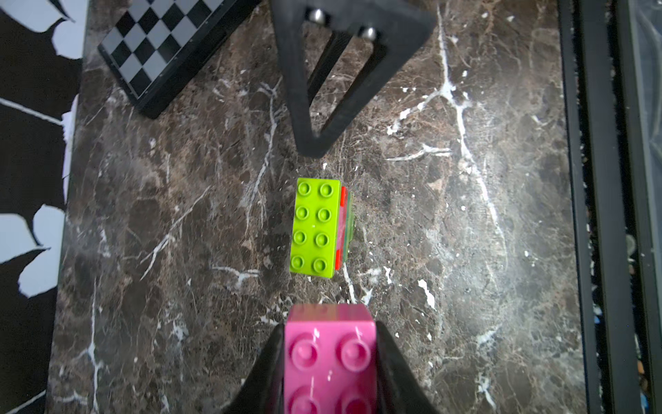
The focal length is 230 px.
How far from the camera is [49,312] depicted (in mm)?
390

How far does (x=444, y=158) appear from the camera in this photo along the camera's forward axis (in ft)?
0.869

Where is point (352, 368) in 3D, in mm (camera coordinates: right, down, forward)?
(9, 50, 74)

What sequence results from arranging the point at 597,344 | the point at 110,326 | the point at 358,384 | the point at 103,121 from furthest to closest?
the point at 103,121
the point at 110,326
the point at 597,344
the point at 358,384

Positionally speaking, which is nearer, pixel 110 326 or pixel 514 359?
pixel 514 359

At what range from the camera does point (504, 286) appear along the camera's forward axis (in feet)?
0.788

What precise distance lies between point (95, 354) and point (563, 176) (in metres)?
0.648

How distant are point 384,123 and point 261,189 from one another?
0.177m

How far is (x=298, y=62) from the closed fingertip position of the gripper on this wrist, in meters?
0.106

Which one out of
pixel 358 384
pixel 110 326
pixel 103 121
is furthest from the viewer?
pixel 103 121

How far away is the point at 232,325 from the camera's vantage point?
0.305 metres

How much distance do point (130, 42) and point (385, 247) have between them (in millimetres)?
466

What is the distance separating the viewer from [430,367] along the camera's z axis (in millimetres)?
249

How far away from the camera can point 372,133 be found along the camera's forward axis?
11.27 inches

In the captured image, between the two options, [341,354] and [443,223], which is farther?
[443,223]

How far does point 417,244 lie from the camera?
0.263m

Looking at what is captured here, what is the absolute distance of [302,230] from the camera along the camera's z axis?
16.4 cm

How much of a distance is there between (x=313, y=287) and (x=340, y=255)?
0.118 m

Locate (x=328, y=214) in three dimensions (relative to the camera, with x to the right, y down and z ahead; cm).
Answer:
(0.2, 0.9, 16.3)

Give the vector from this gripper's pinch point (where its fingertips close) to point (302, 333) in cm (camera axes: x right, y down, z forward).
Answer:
(-0.8, -0.8, -1.6)

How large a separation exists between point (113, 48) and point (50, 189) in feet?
0.851

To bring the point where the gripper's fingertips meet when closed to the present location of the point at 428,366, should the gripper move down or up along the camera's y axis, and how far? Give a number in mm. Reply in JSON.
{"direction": "down", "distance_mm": 116}

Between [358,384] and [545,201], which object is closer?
[358,384]

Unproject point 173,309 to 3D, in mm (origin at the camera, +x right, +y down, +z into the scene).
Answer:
(-213, 144, 327)

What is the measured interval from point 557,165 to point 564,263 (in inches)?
3.68

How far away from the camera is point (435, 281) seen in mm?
255

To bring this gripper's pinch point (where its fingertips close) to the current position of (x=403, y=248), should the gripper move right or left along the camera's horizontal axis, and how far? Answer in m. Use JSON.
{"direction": "right", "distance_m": 0.089}
